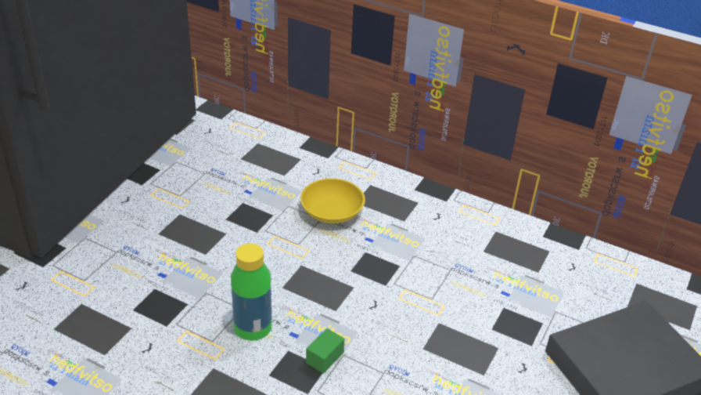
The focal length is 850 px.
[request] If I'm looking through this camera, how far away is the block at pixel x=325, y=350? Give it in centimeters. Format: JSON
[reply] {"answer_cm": 93.8}
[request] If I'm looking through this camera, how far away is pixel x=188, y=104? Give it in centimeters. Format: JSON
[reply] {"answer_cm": 129.1}
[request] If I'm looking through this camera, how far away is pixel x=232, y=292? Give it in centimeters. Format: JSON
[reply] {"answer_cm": 94.2}
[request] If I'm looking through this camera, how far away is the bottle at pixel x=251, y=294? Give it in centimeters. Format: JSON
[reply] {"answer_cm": 92.8}
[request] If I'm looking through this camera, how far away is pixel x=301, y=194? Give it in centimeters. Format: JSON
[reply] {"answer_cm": 114.7}
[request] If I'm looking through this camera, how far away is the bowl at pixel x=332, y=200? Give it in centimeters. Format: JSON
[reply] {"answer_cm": 117.2}
